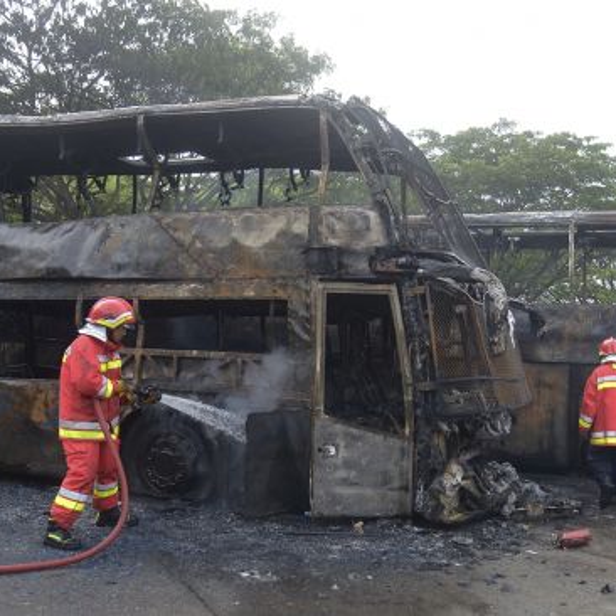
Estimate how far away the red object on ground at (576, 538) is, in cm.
585.9
